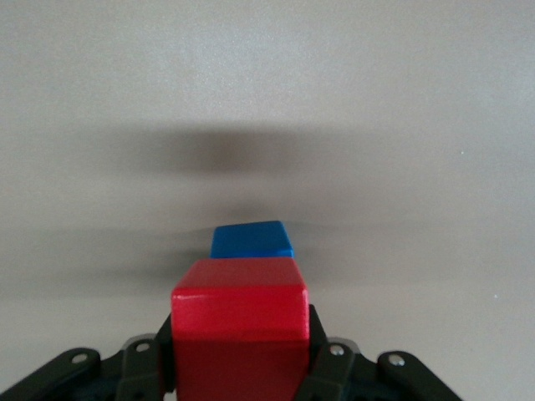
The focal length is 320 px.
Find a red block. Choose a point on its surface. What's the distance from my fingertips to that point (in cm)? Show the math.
Where the fingertips would meet: at (248, 319), depth ≈ 16.4 cm
Red block: at (240, 309), depth ≈ 12.2 cm
Forward = object depth - fingertip depth = 12.2 - 16.4 = -4.2 cm
Right of the fingertips ≈ 0.0 cm
Down from the fingertips ≈ -1.9 cm
Total distance = sqrt(forward^2 + right^2 + down^2) = sqrt((-4.2)^2 + 0.0^2 + (-1.9)^2) = 4.6 cm
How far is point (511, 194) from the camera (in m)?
0.244
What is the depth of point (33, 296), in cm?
23.0
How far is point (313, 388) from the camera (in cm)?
8.9
